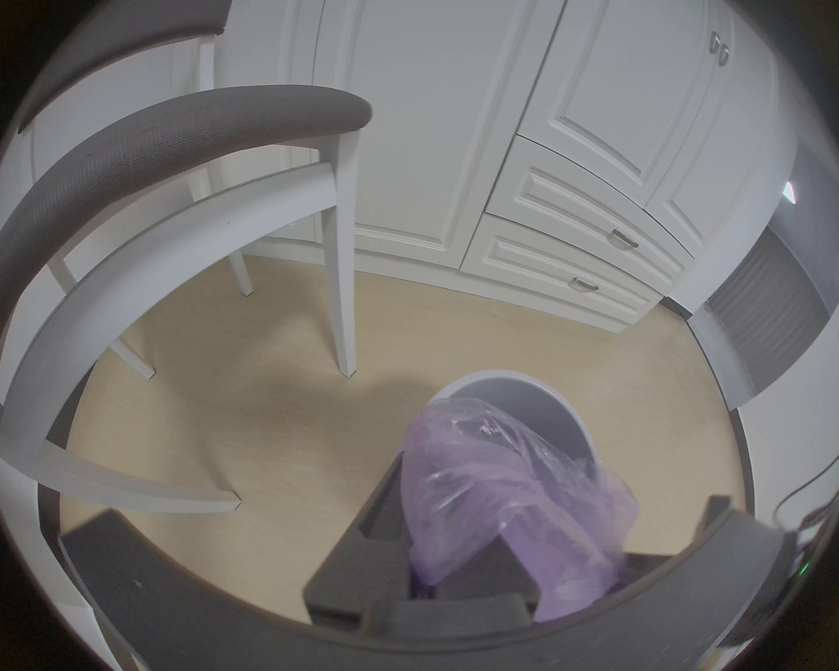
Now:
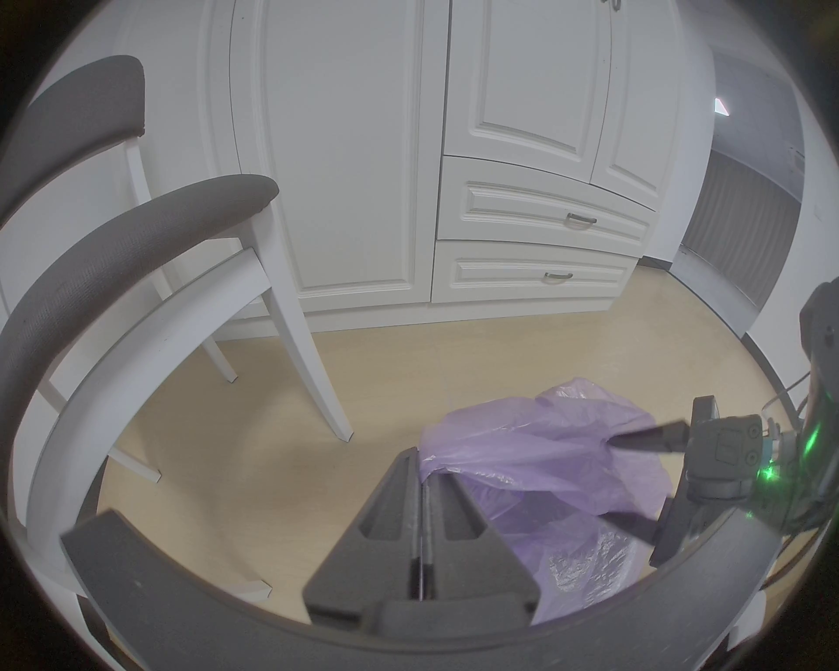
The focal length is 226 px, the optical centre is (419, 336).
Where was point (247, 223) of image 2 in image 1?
[335, 138]
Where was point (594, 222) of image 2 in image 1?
[635, 246]
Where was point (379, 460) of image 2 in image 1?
[373, 402]
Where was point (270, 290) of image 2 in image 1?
[334, 208]
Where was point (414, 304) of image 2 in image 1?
[443, 267]
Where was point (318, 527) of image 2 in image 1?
[301, 451]
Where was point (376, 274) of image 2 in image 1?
[416, 227]
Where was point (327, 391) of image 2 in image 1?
[348, 322]
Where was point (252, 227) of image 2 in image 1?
[339, 143]
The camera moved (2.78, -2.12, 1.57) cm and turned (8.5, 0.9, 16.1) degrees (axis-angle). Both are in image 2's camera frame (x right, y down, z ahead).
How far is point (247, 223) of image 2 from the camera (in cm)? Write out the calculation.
Same point in image 1: (335, 138)
Lens distortion: too large to triangulate
Depth ≈ 13.8 cm
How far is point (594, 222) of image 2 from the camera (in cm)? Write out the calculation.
Same point in image 1: (635, 246)
Lens distortion: too large to triangulate
Depth ≈ 48.6 cm
